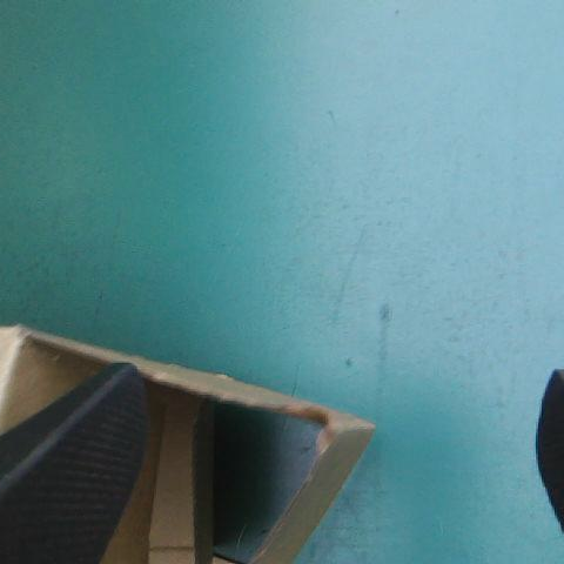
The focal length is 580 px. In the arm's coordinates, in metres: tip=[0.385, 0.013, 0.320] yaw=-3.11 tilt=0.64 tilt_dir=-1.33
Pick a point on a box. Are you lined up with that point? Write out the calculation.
Box: pixel (248, 463)
Where the gripper would land if lowered straight down: (395, 412)
Offset right in the picture ~ -0.089 m
Offset up in the picture ~ -0.032 m
Picture right, in the arm's axes = (cos(yaw), sin(yaw)) = (cos(-3.11), sin(-3.11)) = (-1.000, -0.032)
Picture up, in the arm's axes = (-sin(yaw), cos(yaw)) = (0.032, -1.000)
Move = offset right * picture right + offset up * picture up = -0.089 * (-1.000, -0.032) + (-0.032) * (0.032, -1.000) = (0.088, 0.035) m
Target = tip + move = (0.385, 0.013) + (0.088, 0.035) = (0.473, 0.048) m
Length of the move = sqrt(0.088**2 + 0.035**2) = 0.095 m
Lined up (within 0.02 m)? 0.095 >= 0.02, so no
